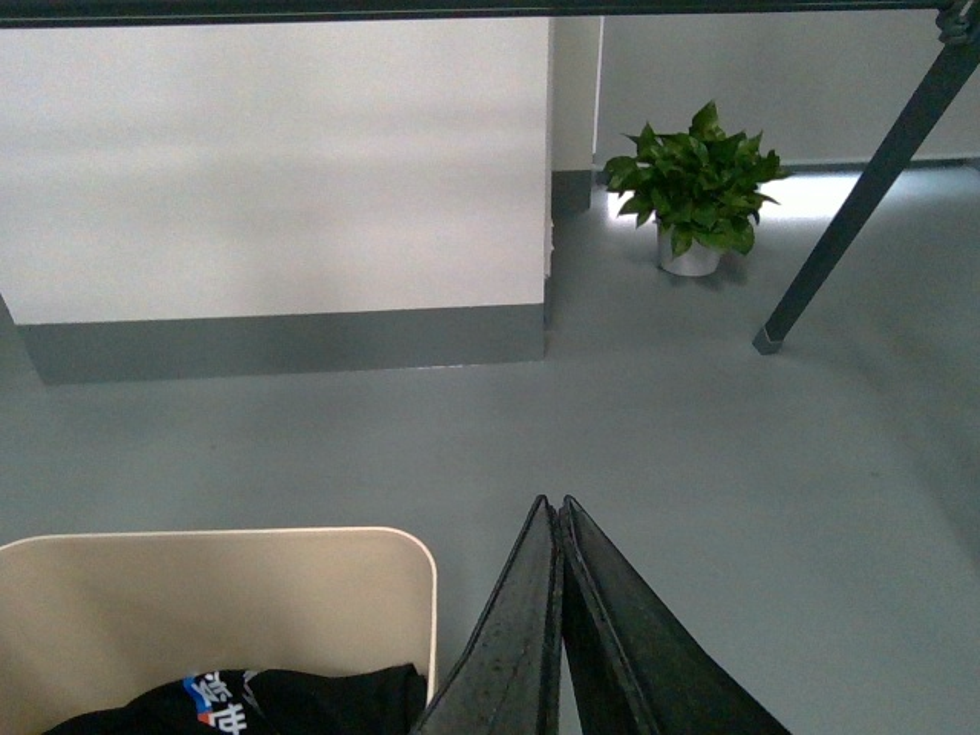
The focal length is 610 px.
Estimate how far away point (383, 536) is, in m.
0.43
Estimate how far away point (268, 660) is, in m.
0.51
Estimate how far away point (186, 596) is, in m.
0.45
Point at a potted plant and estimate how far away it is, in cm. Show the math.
Location: (692, 192)
Edges: (638, 135), (749, 218)
Span in pixels = √((749 - 638)² + (218 - 135)²) = 139 px
Actual span ≈ 32.1 cm
Distance from the camera = focal length × actual span / span in pixels = 610 × 32.1 / 139 = 140.9 cm
